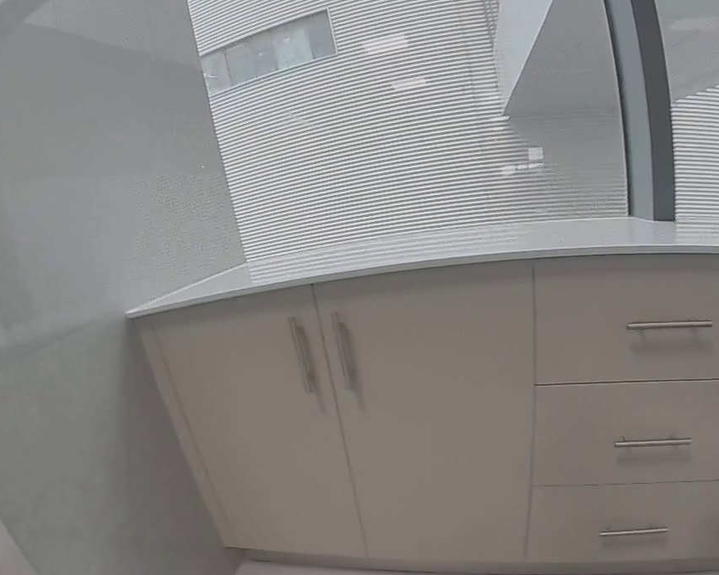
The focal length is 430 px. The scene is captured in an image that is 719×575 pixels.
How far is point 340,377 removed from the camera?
80.4cm

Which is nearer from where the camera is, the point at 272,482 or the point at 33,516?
the point at 33,516

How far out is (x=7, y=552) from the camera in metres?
0.493

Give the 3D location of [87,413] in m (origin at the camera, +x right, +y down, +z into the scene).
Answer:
(-0.512, 0.208, 0.698)

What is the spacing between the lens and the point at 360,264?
0.786m

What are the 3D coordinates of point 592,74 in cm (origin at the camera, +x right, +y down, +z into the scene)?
(56.2, -55.7, 101.2)

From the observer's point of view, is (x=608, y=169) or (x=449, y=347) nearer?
(x=449, y=347)

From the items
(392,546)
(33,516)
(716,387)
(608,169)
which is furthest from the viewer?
(608,169)

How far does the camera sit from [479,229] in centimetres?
98.9

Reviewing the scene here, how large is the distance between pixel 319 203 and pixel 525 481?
2.992 ft

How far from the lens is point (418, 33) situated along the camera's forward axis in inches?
43.35

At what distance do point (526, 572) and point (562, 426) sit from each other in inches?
18.79

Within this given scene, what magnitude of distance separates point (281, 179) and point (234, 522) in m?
0.969

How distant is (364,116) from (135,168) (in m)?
0.594

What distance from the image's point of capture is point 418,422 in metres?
0.790

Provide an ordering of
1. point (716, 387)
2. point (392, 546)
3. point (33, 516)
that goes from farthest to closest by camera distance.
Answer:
point (392, 546), point (716, 387), point (33, 516)

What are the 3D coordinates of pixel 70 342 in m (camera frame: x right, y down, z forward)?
(-0.526, 0.071, 0.700)

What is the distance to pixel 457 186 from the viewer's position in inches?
46.11

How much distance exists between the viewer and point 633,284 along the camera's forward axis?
65.2 centimetres

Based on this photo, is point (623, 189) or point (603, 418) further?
point (623, 189)

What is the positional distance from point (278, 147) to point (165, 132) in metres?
0.320

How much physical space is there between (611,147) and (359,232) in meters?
0.703

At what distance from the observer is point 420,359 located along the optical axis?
2.504 feet
